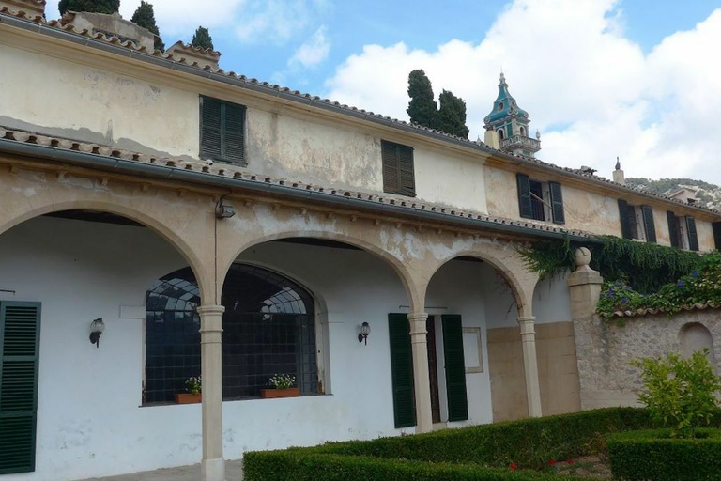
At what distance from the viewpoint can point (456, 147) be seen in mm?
15742

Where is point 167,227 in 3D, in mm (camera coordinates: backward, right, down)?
(-9398, -2572, -169)

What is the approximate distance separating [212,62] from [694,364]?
31.1 ft

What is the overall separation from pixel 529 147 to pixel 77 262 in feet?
187

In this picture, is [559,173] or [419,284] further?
[559,173]

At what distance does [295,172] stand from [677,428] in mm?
7603

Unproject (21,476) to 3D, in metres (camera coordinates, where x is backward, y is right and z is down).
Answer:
(-9.41, -4.53, 3.15)

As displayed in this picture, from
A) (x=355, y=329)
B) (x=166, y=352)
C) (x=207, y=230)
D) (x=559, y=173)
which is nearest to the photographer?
(x=207, y=230)

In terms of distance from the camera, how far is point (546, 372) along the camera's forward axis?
15.2 m

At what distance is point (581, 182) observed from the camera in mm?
18734

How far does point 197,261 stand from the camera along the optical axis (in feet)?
31.4

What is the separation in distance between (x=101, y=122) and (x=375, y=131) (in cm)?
560

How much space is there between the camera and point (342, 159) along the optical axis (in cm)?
1385

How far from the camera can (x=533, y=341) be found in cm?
1402

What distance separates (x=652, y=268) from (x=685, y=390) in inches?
348

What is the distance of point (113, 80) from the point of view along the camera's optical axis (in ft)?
36.5

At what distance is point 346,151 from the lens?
13969mm

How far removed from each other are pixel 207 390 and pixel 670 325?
856 cm

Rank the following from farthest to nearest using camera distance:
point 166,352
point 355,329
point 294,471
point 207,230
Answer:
point 355,329, point 166,352, point 207,230, point 294,471

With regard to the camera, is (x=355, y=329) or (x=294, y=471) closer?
(x=294, y=471)

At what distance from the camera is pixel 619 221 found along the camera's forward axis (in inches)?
782

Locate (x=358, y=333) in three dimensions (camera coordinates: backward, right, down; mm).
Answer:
(-14031, -47, 1841)
